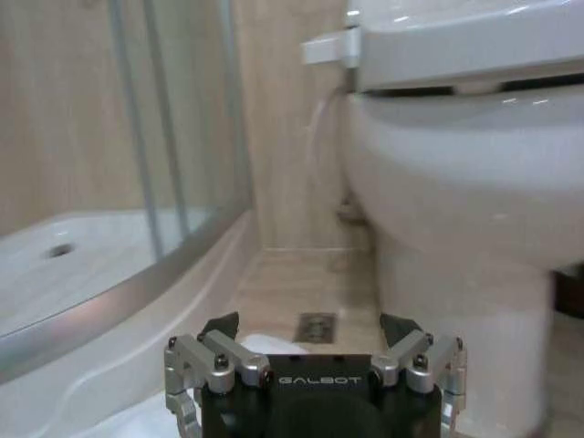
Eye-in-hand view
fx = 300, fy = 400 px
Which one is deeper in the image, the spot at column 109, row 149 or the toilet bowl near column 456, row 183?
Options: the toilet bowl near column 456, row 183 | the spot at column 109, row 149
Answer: the spot at column 109, row 149
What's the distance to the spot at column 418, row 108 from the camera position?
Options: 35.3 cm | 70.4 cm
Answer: 35.3 cm
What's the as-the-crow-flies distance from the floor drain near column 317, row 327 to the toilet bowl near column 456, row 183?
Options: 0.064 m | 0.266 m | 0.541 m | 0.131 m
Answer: 0.541 m
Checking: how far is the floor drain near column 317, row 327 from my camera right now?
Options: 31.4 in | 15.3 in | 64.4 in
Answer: 31.4 in
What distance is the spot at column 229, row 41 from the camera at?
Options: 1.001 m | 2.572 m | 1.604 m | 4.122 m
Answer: 1.001 m
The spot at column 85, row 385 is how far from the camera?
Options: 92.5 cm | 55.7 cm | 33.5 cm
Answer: 55.7 cm
